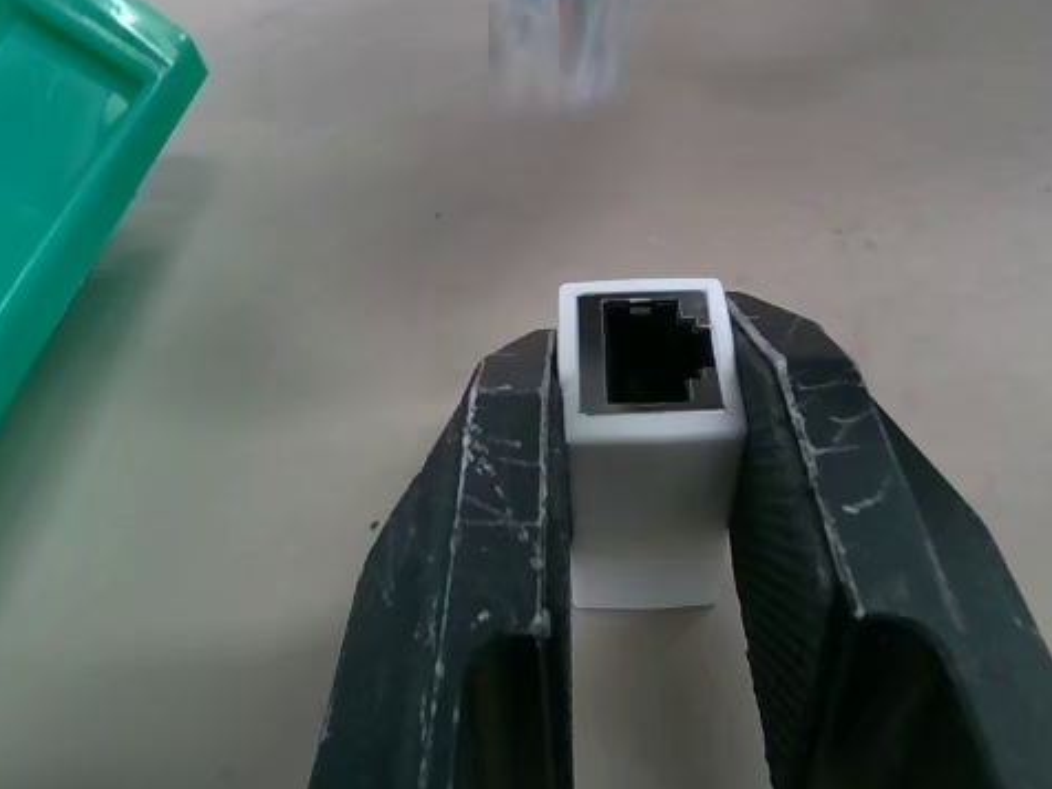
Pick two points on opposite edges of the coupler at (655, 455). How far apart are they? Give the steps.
True span: about 3.6 cm
Endpoints: (644, 278), (665, 609)
Apparent span = sqrt((665 - 644)^2 + (609 - 278)^2) = 332 px
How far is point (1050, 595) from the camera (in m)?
0.09
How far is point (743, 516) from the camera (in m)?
0.08
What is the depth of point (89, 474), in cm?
11.4
